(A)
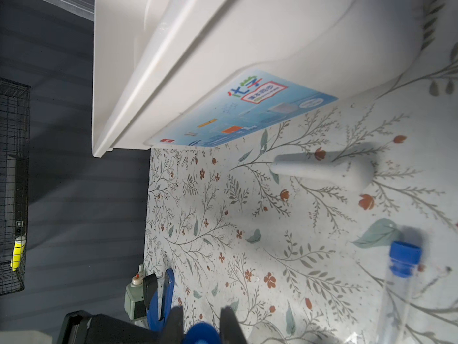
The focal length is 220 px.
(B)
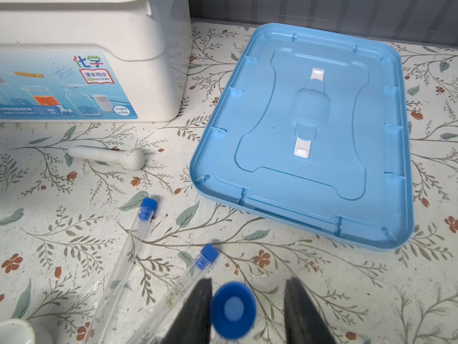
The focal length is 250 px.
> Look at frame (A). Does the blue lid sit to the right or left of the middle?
Right.
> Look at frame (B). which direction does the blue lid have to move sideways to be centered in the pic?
Left.
